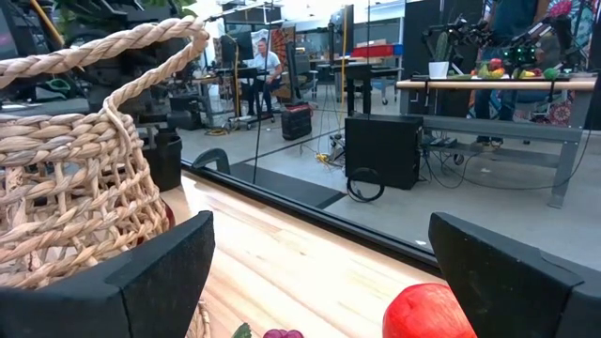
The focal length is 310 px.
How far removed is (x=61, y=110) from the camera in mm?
1028

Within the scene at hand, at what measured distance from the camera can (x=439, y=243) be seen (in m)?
0.101

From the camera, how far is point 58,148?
15.5 cm

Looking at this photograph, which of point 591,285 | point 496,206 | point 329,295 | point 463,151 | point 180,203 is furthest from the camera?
point 463,151

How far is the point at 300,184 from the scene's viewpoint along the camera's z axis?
2847 millimetres

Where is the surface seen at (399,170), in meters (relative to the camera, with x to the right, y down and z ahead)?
(0.904, 0.002, 2.711)

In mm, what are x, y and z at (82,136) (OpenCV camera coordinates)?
(-118, -18, 164)

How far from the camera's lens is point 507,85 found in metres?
2.123

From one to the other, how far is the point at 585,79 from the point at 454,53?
3.053 feet

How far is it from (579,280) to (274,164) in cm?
334.7

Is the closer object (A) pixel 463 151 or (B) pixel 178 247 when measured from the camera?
(B) pixel 178 247

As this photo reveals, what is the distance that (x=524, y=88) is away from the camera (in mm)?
2063

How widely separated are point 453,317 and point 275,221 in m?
0.309

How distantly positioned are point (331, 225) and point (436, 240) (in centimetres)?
35.7

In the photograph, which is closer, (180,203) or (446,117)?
(180,203)

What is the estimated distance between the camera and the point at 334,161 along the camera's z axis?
3393 mm

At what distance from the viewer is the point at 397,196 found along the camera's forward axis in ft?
8.203

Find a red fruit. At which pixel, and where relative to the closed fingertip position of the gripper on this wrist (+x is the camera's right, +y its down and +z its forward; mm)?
(427, 314), offset (84, 88, 112)

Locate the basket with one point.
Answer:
[70,178]
